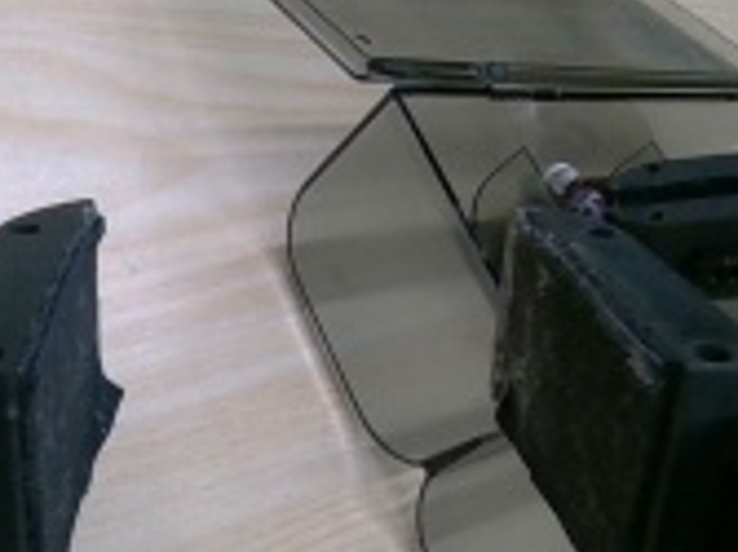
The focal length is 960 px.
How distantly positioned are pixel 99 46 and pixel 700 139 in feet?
0.567

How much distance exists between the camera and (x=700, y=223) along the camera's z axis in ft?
0.688

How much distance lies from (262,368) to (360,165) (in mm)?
42

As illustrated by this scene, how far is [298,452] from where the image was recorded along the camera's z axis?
0.580 feet

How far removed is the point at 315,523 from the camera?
17.1 centimetres

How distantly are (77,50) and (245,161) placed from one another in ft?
0.139

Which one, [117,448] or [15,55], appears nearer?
[117,448]

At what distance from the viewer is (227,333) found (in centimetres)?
18.1

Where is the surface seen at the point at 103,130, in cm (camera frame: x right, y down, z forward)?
(-5.3, -2.9, 18.6)

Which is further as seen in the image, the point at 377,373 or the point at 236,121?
the point at 236,121

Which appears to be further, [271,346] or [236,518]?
[271,346]

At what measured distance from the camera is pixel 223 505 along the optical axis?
0.161m

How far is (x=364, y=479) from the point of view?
7.22 inches

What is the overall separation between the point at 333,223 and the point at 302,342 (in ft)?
0.082

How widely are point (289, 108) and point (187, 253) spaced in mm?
57

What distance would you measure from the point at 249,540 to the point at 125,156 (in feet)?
0.258

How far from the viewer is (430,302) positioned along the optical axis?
6.70 inches

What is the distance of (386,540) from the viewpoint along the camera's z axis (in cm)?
17.9

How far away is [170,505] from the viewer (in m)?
0.155

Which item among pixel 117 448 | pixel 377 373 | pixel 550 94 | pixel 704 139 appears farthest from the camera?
pixel 704 139

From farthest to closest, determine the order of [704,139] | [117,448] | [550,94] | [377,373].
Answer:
[704,139] → [550,94] → [377,373] → [117,448]

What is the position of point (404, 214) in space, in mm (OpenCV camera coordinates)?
(6, -11, 171)

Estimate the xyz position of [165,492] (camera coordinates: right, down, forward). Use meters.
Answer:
(-0.034, 0.036, 0.155)
